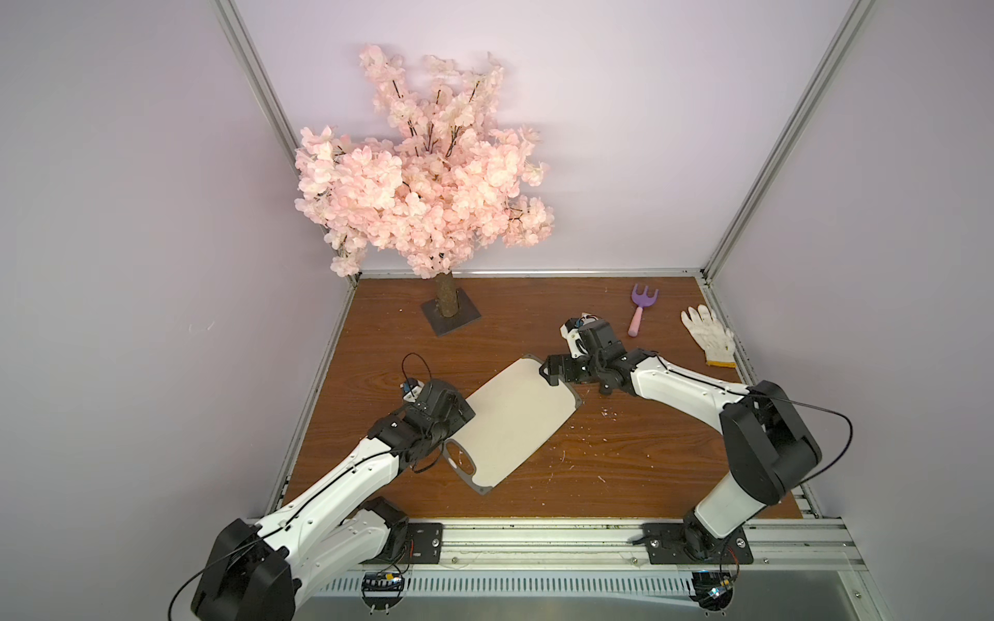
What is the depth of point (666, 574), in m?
0.717
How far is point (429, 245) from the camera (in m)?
0.768
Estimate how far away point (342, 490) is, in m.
0.492
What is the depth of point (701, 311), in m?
1.129
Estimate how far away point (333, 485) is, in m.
0.492
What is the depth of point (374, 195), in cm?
63.5
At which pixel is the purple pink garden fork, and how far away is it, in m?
(642, 300), 1.147 m
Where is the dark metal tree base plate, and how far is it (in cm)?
(466, 312), 114.1 cm
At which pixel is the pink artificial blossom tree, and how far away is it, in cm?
(447, 184), 77.6 cm
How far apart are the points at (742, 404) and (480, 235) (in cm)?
57.2
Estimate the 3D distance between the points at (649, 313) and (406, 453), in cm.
82.2
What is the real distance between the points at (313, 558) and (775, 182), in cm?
124.6
